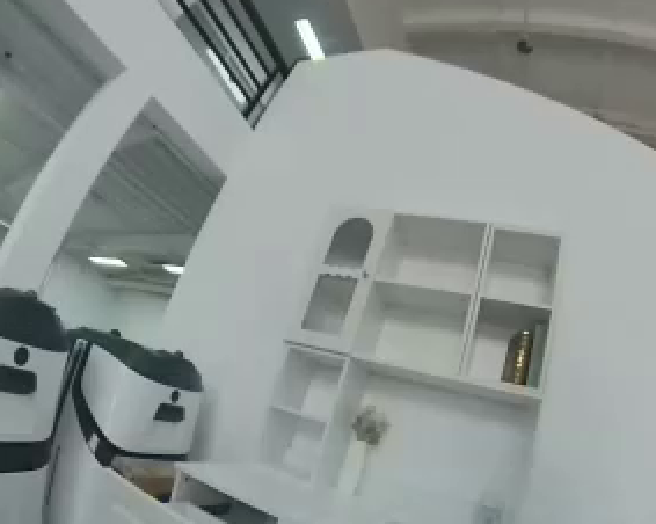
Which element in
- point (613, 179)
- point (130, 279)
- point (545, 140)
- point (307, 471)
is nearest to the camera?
point (307, 471)

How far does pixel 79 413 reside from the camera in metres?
1.171

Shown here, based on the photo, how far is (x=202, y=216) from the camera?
12.379 feet

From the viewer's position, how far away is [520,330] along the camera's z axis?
122.4cm

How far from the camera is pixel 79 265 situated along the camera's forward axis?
18.803 ft

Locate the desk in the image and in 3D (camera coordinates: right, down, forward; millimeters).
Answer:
(270, 492), at (-197, 657, 887)

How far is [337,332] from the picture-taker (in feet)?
4.460

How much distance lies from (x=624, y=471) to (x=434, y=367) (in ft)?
2.873

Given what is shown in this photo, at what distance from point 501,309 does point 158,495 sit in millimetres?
1374

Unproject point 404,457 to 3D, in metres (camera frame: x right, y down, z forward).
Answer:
(0.281, 0.756, 1.191)

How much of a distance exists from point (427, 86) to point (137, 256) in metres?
4.718

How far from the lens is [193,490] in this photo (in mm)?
968

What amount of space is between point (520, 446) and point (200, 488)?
1.155 metres

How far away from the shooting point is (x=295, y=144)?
8.109ft

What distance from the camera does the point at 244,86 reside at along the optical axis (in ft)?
9.500

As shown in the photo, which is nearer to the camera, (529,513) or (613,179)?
(529,513)

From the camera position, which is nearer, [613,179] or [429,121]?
[613,179]

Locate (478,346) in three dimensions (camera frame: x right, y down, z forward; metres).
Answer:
(0.610, 0.329, 1.308)
